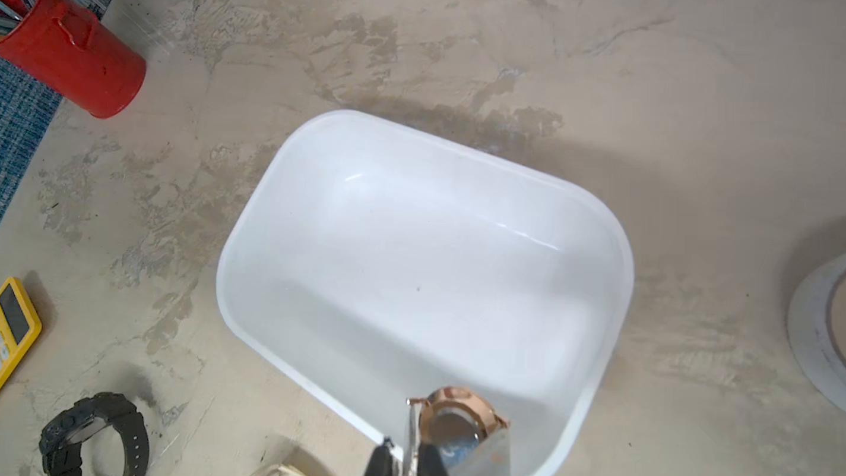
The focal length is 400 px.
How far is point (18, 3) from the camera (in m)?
0.436
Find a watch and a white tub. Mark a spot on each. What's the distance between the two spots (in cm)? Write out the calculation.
Watch: pixel (98, 411), depth: about 31.3 cm
White tub: pixel (418, 265), depth: about 30.8 cm
Gap in the image plane: about 27.3 cm
Depth gap = 31.3 - 30.8 = 0.5 cm
Total distance = sqrt(gap in the image plane^2 + depth gap^2) = sqrt(27.3^2 + 0.5^2) = 27.3 cm
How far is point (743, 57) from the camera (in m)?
0.284
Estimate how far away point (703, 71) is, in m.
0.290
